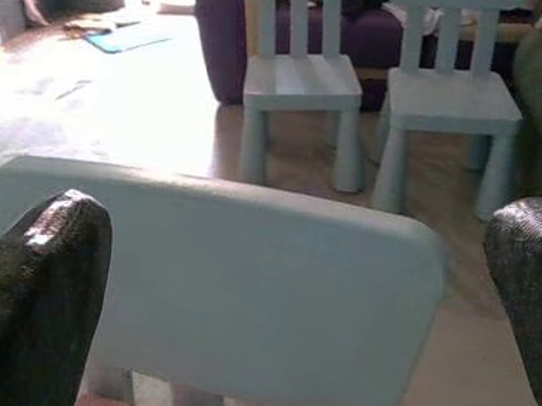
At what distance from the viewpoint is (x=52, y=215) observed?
0.289ft

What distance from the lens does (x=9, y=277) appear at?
6.8 cm

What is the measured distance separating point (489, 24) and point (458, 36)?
0.104m

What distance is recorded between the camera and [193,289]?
0.433 meters

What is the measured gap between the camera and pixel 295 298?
0.411 metres

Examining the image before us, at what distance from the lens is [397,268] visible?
0.379 meters

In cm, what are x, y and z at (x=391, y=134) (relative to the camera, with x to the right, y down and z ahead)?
(27.9, -16.0, 135.6)

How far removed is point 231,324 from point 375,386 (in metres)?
0.114

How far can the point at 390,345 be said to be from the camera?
407 millimetres

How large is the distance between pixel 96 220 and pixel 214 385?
402 millimetres

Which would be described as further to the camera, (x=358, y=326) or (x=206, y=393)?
(x=206, y=393)

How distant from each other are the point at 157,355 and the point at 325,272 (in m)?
0.171

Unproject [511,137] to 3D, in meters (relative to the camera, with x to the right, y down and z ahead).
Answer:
(0.534, -0.147, 1.304)

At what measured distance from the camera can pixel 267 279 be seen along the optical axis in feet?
1.348

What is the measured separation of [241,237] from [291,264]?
0.039 meters

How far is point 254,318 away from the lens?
1.407 feet

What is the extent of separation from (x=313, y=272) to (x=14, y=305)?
339mm

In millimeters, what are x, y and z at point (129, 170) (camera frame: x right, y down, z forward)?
(-106, -24, 426)

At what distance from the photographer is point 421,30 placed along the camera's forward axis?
4.742ft
